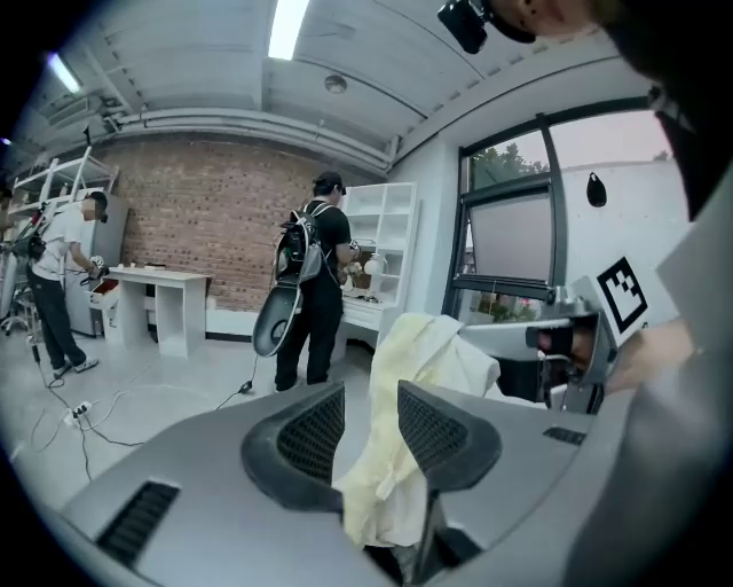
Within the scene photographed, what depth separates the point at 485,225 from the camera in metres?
1.405

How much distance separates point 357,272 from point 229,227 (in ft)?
5.242

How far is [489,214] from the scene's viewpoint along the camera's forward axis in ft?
4.439

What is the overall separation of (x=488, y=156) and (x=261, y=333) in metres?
2.564

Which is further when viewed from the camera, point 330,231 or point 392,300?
point 392,300

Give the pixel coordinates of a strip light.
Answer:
(288, 24)

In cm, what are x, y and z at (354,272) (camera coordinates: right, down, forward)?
(-17.0, -24.5, 178.5)

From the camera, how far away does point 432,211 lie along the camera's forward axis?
1525 millimetres

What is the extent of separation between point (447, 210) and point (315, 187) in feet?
3.938

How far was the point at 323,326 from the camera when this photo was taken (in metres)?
1.139

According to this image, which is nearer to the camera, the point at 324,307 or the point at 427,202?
the point at 324,307

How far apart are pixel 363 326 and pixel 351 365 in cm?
79.2

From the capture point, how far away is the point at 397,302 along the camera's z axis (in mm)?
1515

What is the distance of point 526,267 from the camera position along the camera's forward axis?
1075mm

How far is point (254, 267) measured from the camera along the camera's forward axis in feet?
5.893

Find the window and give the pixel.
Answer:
(514, 224)

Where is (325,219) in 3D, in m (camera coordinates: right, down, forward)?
(-0.280, -0.475, 1.008)

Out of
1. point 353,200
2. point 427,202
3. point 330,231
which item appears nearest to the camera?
point 330,231

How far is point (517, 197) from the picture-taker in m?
1.092
